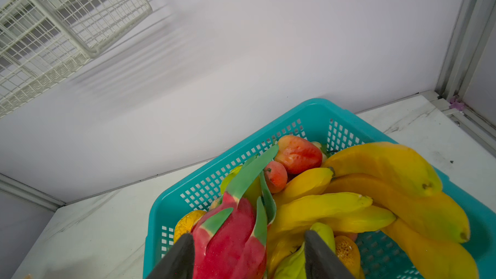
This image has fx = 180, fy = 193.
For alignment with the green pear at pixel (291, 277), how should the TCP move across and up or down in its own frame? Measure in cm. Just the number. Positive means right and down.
(+4, +11)

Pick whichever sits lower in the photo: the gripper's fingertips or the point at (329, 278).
the point at (329, 278)

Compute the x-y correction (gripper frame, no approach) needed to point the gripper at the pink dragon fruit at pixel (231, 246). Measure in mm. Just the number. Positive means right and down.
(-13, +81)

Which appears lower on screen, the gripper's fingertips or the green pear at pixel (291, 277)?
the green pear at pixel (291, 277)

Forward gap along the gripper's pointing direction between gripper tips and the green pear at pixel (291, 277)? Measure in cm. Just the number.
4

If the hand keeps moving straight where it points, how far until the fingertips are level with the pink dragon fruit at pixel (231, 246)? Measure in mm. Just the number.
51

